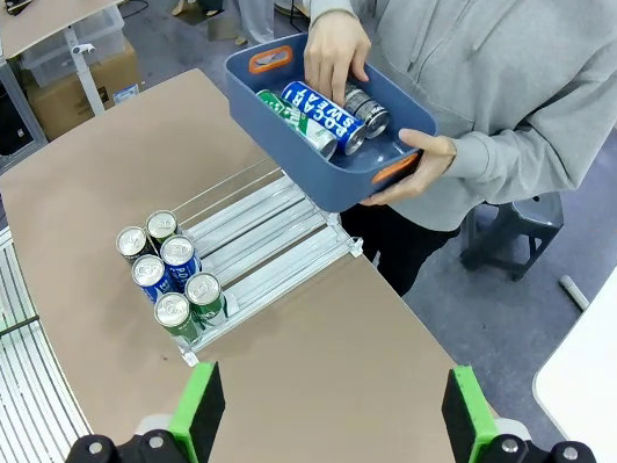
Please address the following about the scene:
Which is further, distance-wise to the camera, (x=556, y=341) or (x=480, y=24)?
(x=556, y=341)

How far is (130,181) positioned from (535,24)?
31.54 inches

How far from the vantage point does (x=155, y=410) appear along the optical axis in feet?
2.04

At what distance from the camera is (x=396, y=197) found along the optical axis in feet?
1.76

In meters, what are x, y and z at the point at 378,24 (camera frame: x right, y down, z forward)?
(0.118, -0.362, 0.662)

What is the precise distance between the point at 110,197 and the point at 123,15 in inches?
99.45

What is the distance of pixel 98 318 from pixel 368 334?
1.622 feet

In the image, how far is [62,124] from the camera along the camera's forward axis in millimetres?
1858

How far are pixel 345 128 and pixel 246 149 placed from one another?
15.40 inches

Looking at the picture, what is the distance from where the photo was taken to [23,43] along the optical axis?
1285mm

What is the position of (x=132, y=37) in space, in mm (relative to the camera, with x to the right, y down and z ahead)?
(-1188, -1318, 2443)

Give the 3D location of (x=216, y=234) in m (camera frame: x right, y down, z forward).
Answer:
(-0.175, 0.006, 0.781)

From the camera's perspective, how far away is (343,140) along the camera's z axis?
1.825 ft

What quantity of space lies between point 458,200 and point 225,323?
0.49 metres

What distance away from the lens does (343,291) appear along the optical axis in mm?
746

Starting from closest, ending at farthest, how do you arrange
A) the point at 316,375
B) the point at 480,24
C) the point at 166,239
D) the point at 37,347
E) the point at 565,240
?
1. the point at 480,24
2. the point at 166,239
3. the point at 316,375
4. the point at 37,347
5. the point at 565,240

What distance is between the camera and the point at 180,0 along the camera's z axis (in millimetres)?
2557

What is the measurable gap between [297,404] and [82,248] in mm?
514

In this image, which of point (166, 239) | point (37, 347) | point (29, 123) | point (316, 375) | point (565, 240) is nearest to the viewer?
point (166, 239)

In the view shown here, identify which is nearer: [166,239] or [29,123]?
[166,239]

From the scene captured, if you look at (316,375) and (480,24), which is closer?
(480,24)

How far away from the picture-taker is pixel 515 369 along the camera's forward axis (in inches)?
62.59

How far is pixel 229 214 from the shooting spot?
31.70 inches
